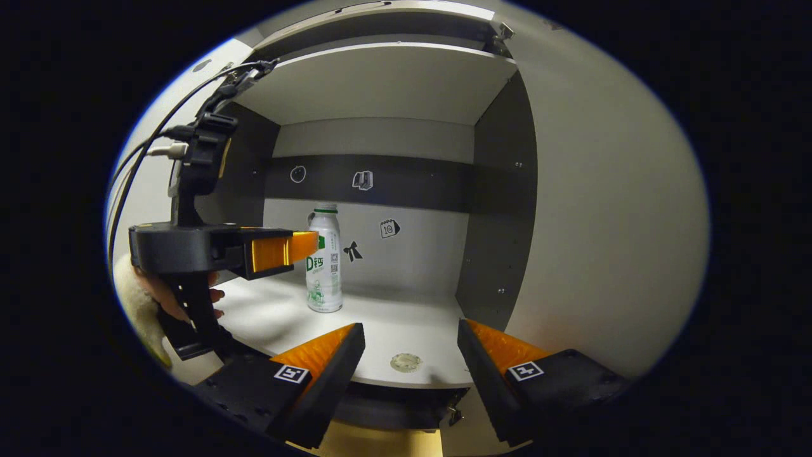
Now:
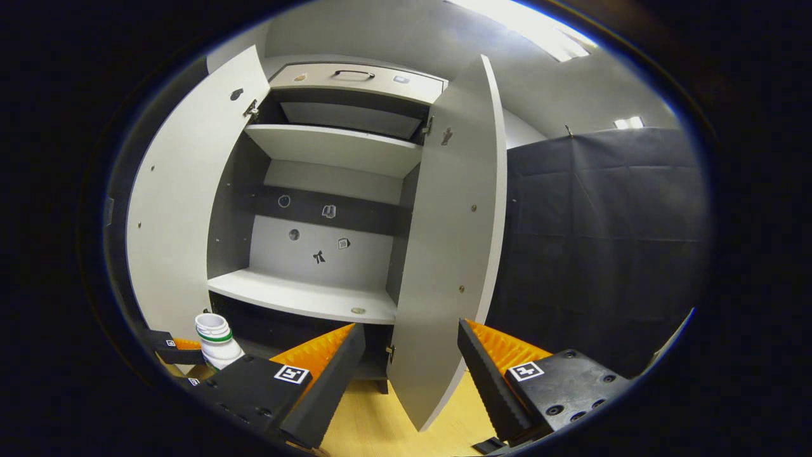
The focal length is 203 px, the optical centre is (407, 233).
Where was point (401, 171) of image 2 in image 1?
[472, 109]
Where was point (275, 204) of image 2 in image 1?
[287, 179]
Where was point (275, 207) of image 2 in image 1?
[286, 185]
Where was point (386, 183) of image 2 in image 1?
[448, 133]
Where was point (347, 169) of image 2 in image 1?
[387, 119]
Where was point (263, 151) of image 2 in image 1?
[264, 117]
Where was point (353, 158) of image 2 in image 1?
[389, 95]
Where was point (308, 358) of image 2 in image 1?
on the gripper
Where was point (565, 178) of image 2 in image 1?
out of view
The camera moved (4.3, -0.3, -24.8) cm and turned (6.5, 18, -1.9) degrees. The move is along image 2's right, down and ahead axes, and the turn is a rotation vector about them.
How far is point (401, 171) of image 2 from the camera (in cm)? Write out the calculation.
Match in image 1: (472, 109)
Lens distortion: too large to triangulate
Estimated depth ≈ 59.9 cm
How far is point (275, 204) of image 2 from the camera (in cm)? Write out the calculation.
Match in image 1: (287, 179)
Lens distortion: too large to triangulate
Estimated depth ≈ 55.8 cm
